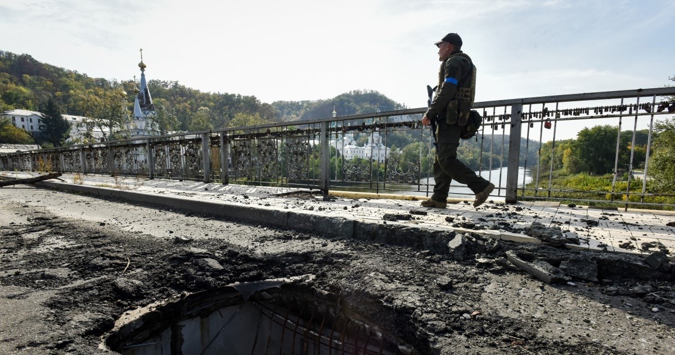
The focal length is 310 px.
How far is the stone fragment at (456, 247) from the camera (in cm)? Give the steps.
Opposite edges: (457, 233), (457, 260)
True size ≈ 24.1 cm
Size in pixels = 260 - 233 = 27 px
Depth = focal length × true size / size in pixels = 310 × 24.1 / 27 = 276.7 cm
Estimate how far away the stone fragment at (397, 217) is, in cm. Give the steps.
Opposite edges: (382, 217), (412, 217)
True size ≈ 36.0 cm
Size in pixels = 412 - 382 = 30 px
Depth = focal length × true size / size in pixels = 310 × 36.0 / 30 = 372.0 cm
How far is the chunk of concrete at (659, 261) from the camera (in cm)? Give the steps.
Opposite edges: (648, 256), (670, 268)
True size ≈ 18.9 cm
Size in pixels = √((670 - 648)² + (268 - 256)²) = 25 px
Depth = focal length × true size / size in pixels = 310 × 18.9 / 25 = 234.4 cm
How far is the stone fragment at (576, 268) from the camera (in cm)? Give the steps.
Opposite edges: (559, 264), (598, 271)
True size ≈ 29.6 cm
Size in pixels = √((598 - 559)² + (271 - 264)²) = 40 px
Depth = focal length × true size / size in pixels = 310 × 29.6 / 40 = 229.4 cm
